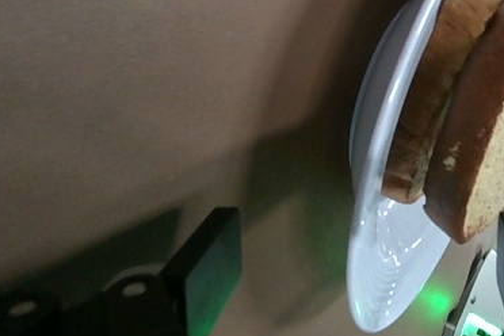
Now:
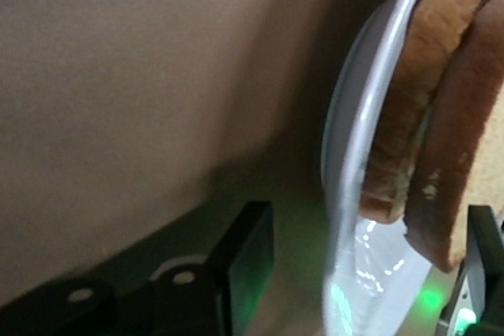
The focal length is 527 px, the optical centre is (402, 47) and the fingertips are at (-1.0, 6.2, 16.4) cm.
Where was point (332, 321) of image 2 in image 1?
[355, 288]
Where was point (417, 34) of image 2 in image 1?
[446, 20]
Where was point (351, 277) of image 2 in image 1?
[373, 250]
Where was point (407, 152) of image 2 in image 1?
[429, 132]
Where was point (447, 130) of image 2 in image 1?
[468, 107]
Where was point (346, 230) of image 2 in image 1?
[369, 204]
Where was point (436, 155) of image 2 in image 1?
[457, 130]
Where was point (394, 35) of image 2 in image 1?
[425, 21]
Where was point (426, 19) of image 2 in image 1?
[455, 7]
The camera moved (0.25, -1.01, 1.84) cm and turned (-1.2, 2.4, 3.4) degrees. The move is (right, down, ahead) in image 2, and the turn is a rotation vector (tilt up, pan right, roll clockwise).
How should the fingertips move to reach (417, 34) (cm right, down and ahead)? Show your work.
Match in image 1: (446, 20)
Lens distortion: small
With the camera's turn undone = (446, 20) rotated by (1.2, -2.4, -3.4) degrees = (422, 7)
Shift in y = 7 - 34 = -27 px
Pixels from centre = 7 - 47 = -40 px
Depth = (focal length × move down - pixels from centre × move ahead) / shift = (527 × (-1.01) - (-40) × 1.84) / (-27) = (-532.27 - (-73.6)) / (-27) = -458.67 / (-27) = 17.0 cm
Right of the camera = (x - centre x) × depth / focal length = (417 - 402) × 17.0 / 527 = 0.5 cm
Down from the camera = (y - centre y) × depth / focal length = (34 - 47) × 17.0 / 527 = -0.4 cm
Offset = (right, down, depth) - fingertips = (0.5, -0.4, 17.0) - (-1.0, 6.2, 16.4) = (1.5, -6.6, 0.6) cm
Between the fingers? no
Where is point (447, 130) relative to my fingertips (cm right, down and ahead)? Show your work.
Match in image 1: (468, 107)
Lens distortion: small
With the camera's turn undone = (468, 107) rotated by (1.2, -2.4, -3.4) degrees = (449, 92)
Shift in y = 92 - 130 = -38 px
Pixels from centre = 92 - 47 = 45 px
Depth = (focal length × move down - pixels from centre × move ahead) / shift = (527 × (-1.01) - 45 × 1.84) / (-38) = (-532.27 - 82.8) / (-38) = -615.07 / (-38) = 16.2 cm
Right of the camera = (x - centre x) × depth / focal length = (447 - 402) × 16.2 / 527 = 1.4 cm
Down from the camera = (y - centre y) × depth / focal length = (130 - 47) × 16.2 / 527 = 2.6 cm
Offset = (right, down, depth) - fingertips = (1.4, 2.6, 16.2) - (-1.0, 6.2, 16.4) = (2.4, -3.6, -0.2) cm
Between the fingers? no
